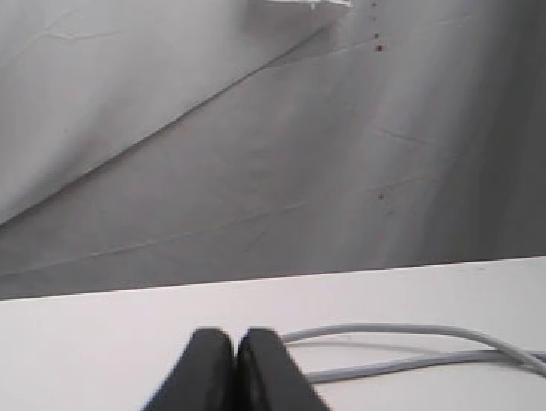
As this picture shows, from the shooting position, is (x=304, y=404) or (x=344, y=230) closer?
(x=304, y=404)

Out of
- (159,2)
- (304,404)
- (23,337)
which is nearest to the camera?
(304,404)

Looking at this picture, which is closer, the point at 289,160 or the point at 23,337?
the point at 23,337

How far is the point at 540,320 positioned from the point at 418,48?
73.4 centimetres

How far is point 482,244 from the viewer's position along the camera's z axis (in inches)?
52.36

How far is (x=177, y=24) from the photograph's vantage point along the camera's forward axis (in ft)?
3.869

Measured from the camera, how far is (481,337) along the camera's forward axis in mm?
556

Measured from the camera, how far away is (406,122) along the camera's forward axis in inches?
49.72

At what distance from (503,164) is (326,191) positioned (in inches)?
12.11

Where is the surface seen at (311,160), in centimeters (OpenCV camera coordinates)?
(6.6, -7.8, 126.2)

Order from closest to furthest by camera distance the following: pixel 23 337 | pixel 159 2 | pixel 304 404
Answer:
1. pixel 304 404
2. pixel 23 337
3. pixel 159 2

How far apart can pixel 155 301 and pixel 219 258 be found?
59.6 cm

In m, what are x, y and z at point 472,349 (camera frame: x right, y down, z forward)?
(0.147, 0.107, 0.556)

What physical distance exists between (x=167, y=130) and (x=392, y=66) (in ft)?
1.273

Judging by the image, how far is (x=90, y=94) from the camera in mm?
1196

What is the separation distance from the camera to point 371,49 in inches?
48.20

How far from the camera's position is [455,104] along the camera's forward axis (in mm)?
1264

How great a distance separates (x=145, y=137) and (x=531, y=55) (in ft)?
2.154

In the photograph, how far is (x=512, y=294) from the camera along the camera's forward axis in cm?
63.2

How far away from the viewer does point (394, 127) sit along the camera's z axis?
1.262 metres

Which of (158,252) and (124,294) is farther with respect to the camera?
(158,252)

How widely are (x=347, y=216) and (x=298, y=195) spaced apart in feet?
0.313

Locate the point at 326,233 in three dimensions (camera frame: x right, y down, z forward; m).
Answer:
(0.094, 0.049, 1.299)
